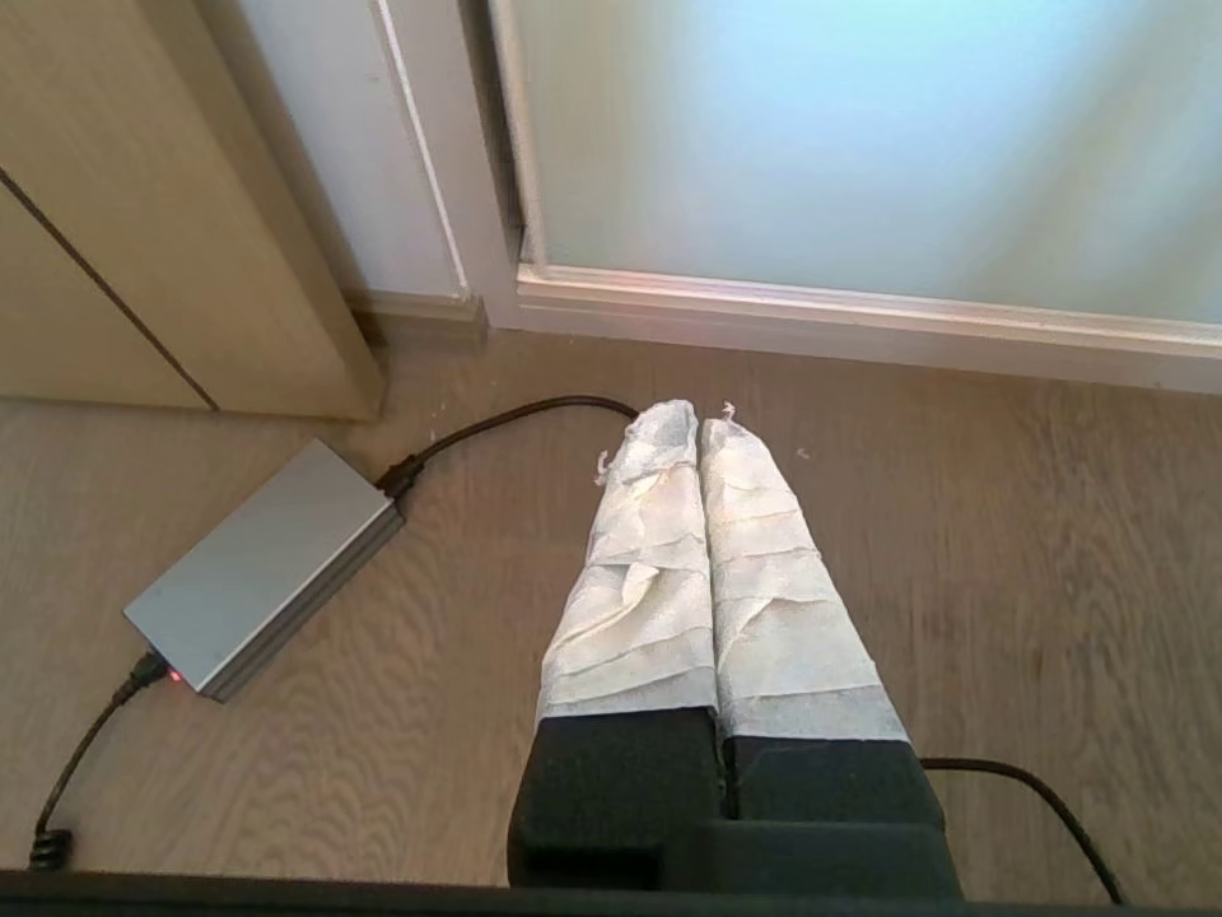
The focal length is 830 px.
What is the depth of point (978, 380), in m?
0.840
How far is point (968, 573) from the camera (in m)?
0.753
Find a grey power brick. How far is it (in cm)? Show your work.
Pixel: (265, 567)
Endpoints: (167, 662), (361, 475)
Span in the image = √((361 − 167)² + (662 − 475)²) = 269 px
Real span ≈ 21.9 cm
Depth = focal length × real span ÷ span in the image = 830 × 21.9 ÷ 269 = 67.6 cm
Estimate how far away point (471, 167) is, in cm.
65.6
